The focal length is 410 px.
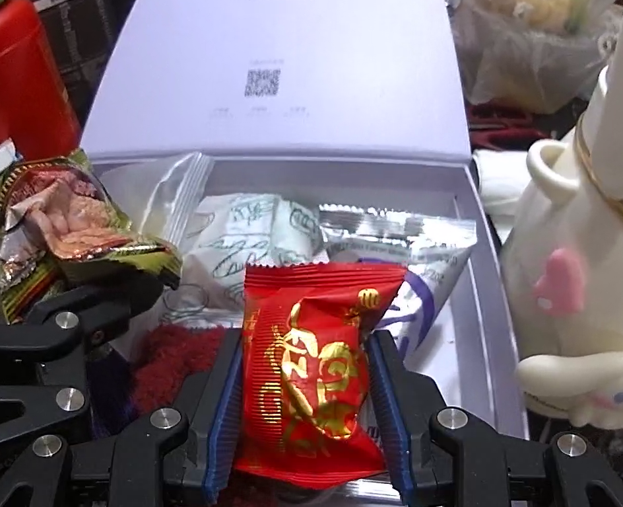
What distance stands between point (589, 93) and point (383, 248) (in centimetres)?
32.2

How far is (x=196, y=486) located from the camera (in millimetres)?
64

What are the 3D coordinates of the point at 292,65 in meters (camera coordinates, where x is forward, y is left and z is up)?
(0.212, 0.011, 0.105)

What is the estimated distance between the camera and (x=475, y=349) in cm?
16.6

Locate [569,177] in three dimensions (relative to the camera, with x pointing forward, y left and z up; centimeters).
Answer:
(10.7, -8.0, 2.3)

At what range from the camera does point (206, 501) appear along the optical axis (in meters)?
0.065

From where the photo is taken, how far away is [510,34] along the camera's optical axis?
26.5cm

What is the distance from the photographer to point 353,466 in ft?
0.305

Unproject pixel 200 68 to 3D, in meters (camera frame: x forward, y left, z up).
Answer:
(0.217, 0.066, 0.109)

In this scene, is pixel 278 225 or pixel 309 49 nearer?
pixel 278 225

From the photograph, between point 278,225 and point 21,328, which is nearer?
point 21,328

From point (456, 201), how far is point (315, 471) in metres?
0.157

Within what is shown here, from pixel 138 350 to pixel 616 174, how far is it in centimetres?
16.5

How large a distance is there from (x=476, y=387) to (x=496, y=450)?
0.101 metres

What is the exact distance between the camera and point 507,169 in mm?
231

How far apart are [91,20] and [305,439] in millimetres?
338

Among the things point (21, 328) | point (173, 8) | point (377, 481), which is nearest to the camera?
point (21, 328)

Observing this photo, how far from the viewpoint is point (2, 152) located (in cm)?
18.9

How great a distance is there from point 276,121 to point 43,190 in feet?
0.410

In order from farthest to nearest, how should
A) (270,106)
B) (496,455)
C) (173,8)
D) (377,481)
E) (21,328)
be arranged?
(173,8), (270,106), (377,481), (21,328), (496,455)

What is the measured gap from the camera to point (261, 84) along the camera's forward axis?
0.210 meters

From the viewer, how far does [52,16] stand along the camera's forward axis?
0.798 ft

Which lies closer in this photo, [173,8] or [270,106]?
[270,106]
